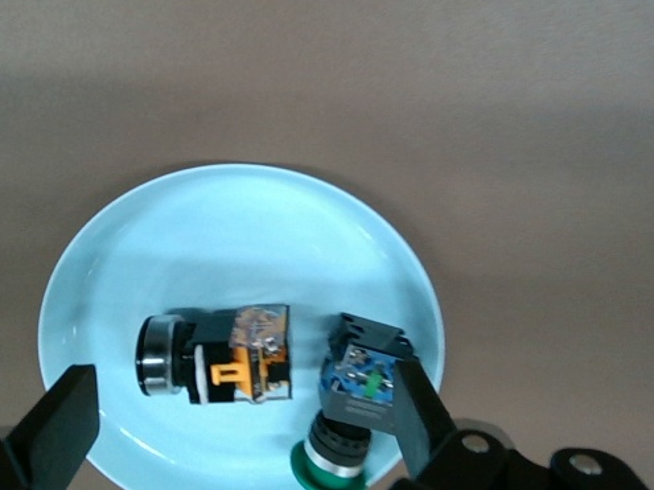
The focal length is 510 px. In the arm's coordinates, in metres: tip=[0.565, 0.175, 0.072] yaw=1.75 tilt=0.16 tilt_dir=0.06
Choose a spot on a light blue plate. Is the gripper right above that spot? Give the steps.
Light blue plate: at (233, 234)
Where the gripper would land: (261, 269)
Error right in the picture: about -0.012 m
Error up in the picture: about 0.017 m
Picture right, in the arm's axes = (cos(yaw), sin(yaw)) = (cos(1.75), sin(1.75)) = (-0.178, 0.984)
Picture up, in the arm's axes = (-sin(yaw), cos(yaw)) = (-0.984, -0.178)
Move = error right * picture right + error up * picture up = -0.012 * (-0.178, 0.984) + 0.017 * (-0.984, -0.178) = (-0.015, -0.015) m
New position = tip + move = (0.565, 0.175) + (-0.015, -0.015) = (0.550, 0.160) m
Length of the move = sqrt((-0.015)^2 + (-0.015)^2) = 0.021 m
Lined up (within 0.02 m)? 0.021 >= 0.02, so no
